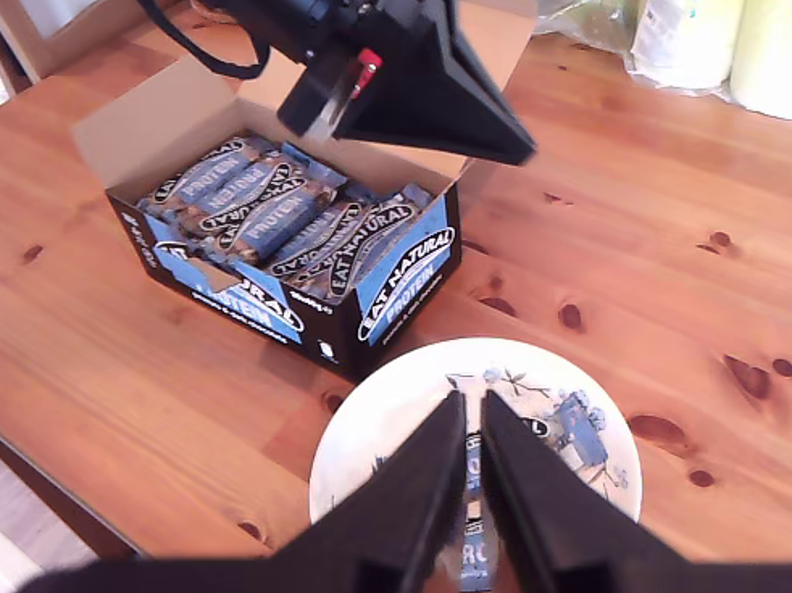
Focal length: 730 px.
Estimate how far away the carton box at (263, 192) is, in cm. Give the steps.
True size ≈ 29.4 cm
Edge pixels: (107, 106), (437, 289)
Size in pixels = sqrt((437 - 107)^2 + (289 - 106)^2) = 377 px
Depth = focal length * true size / size in pixels = 730 * 29.4 / 377 = 56.9 cm
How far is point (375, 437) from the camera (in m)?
0.472
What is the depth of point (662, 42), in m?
0.727
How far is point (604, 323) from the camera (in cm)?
55.2
